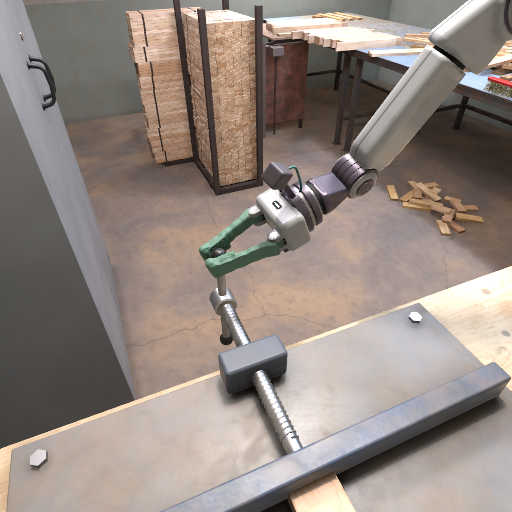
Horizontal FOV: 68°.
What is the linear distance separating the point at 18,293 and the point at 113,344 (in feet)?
1.169

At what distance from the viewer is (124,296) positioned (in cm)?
188.5

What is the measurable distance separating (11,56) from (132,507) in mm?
920

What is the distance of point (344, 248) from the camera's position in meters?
2.159

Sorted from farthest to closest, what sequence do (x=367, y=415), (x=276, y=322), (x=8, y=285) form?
(x=276, y=322), (x=8, y=285), (x=367, y=415)

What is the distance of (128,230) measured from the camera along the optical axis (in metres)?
2.329

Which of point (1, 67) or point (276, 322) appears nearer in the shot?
point (1, 67)

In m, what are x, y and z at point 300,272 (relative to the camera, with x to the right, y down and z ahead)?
(0.237, 0.088, 2.006)

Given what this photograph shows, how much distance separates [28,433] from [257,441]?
3.986 feet

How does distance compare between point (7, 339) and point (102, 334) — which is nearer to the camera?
point (7, 339)

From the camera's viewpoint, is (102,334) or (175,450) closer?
(175,450)

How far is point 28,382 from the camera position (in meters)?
1.137

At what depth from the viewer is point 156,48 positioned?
250.1cm

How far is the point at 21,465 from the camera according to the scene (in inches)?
15.71

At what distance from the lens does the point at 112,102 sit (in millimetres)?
3846

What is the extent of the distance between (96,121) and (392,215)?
3.073 metres

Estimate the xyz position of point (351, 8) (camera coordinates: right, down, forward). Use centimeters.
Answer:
(107.1, -277.5, 422.2)

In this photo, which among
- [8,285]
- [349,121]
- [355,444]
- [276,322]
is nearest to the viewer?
[355,444]

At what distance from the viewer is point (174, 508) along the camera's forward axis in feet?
1.088

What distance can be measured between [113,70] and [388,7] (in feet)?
10.505

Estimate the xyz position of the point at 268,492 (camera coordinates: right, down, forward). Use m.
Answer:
(0.011, 0.214, 0.341)

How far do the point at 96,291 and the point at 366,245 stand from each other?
153.3 cm

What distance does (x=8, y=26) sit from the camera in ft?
2.914
